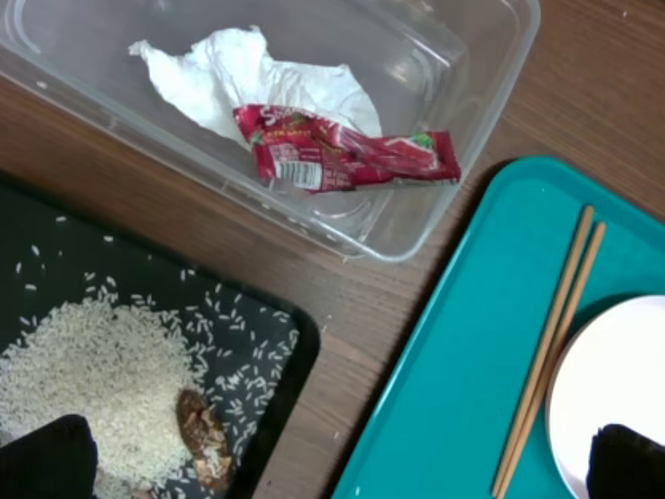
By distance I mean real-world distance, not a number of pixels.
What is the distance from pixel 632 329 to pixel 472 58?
0.25 meters

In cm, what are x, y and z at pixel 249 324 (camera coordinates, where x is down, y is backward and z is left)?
(5.3, -36.8, 5.9)

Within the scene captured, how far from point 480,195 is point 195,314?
231mm

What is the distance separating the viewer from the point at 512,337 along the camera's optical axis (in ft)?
1.32

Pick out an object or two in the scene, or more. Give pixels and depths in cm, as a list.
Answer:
- plate [654,389]: 41.8 cm
- wrapper [343,149]: 29.4 cm
- napkin [216,69]: 32.6 cm
- rice [88,370]: 34.8 cm
- tub [503,69]: 30.3 cm

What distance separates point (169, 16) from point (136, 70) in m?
0.04

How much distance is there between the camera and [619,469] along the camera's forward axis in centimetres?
8.4

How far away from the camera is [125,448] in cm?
34.9

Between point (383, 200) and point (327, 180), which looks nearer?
point (327, 180)

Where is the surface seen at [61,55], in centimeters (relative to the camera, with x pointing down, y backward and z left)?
(-13.0, -35.1, 18.1)

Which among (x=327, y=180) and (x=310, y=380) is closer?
(x=327, y=180)

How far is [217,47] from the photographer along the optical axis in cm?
32.1

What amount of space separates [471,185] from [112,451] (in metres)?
0.32

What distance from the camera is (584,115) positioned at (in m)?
0.42

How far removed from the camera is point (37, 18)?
1.142 feet

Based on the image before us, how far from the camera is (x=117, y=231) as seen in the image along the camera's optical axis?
1.165 feet

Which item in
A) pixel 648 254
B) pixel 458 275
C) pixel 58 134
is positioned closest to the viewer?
pixel 58 134

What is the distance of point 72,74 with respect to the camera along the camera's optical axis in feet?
1.16
